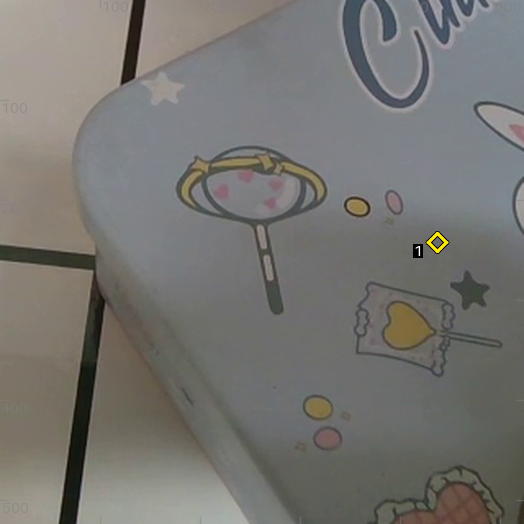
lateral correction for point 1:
2.9 centimetres to the right
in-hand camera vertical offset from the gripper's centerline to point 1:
2.4 centimetres up
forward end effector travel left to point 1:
1.8 centimetres
